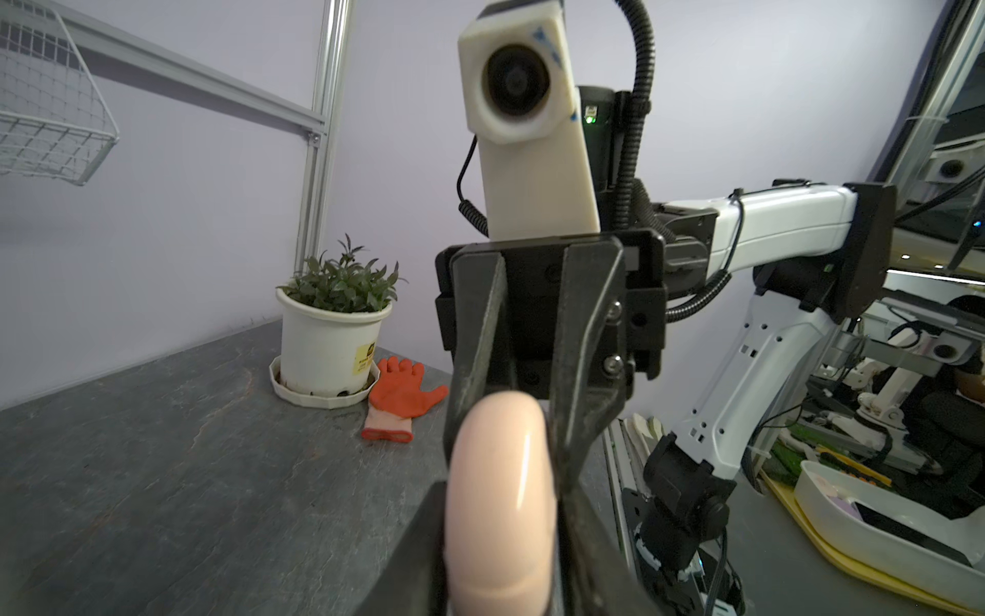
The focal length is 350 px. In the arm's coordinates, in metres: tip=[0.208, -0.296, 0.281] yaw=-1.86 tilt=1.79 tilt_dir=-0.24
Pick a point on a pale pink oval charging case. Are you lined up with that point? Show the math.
Pale pink oval charging case: at (500, 503)
Where the gripper would land if lowered vertically: below the image
Error right in the image ≈ -0.005 m
Error up in the image ≈ -0.029 m (as if seen from straight overhead; perspective puts the point's pixel above the landing spot)
Image right, in the arm's axes = (cos(yaw), sin(yaw)) = (cos(-1.86), sin(-1.86)) = (-0.285, -0.958)
Image up, in the arm's axes = (-sin(yaw), cos(yaw)) = (0.958, -0.285)
Move = error right * image right + error up * image up = -0.005 * (-0.285, -0.958) + (-0.029) * (0.958, -0.285) = (-0.026, 0.013) m
Target = tip + move = (0.208, -0.296) + (-0.026, 0.013) = (0.182, -0.283) m
Length of the move = sqrt((-0.026)^2 + 0.013^2) = 0.029 m
Lined up (within 0.02 m)? 0.029 >= 0.02, so no
